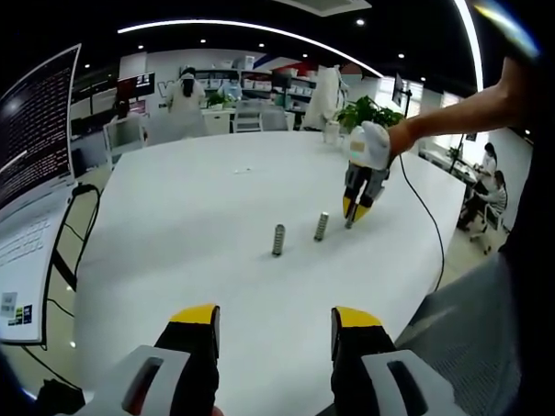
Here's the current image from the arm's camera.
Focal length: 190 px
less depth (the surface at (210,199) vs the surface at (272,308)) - The surface at (272,308).
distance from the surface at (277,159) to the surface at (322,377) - 71 centimeters.
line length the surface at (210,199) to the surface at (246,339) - 34 centimeters.
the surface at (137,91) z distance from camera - 202 centimeters.
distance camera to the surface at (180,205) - 42 centimeters.
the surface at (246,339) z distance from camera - 19 centimeters.
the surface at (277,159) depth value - 75 centimeters.
